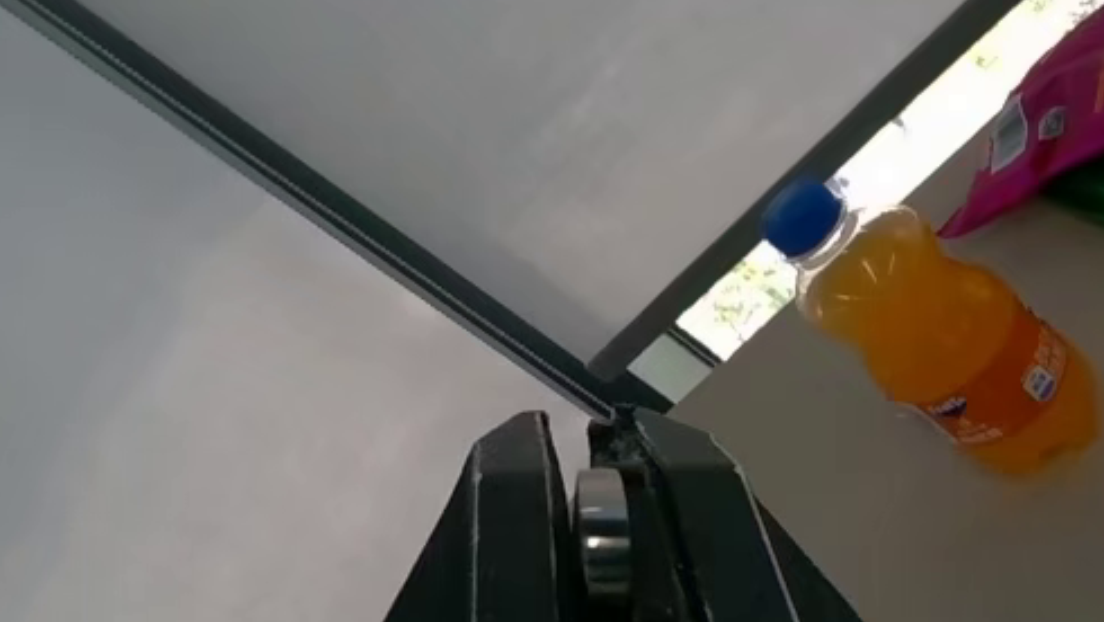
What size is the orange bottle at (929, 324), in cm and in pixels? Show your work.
Real size ≈ 15.7 cm
Edge pixels: (784, 192), (1068, 449)
Size in pixels = √((1068 − 784)² + (449 − 192)²) = 383 px
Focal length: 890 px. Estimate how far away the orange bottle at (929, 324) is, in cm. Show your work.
Depth = focal length × real size / size in pixels = 890 × 15.7 / 383 = 36.5 cm
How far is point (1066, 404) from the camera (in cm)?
35.0
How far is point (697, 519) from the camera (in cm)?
7.2
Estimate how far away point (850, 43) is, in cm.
67.1
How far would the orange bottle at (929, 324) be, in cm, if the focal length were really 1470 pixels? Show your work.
Depth = focal length × real size / size in pixels = 1470 × 15.7 / 383 = 60.3 cm
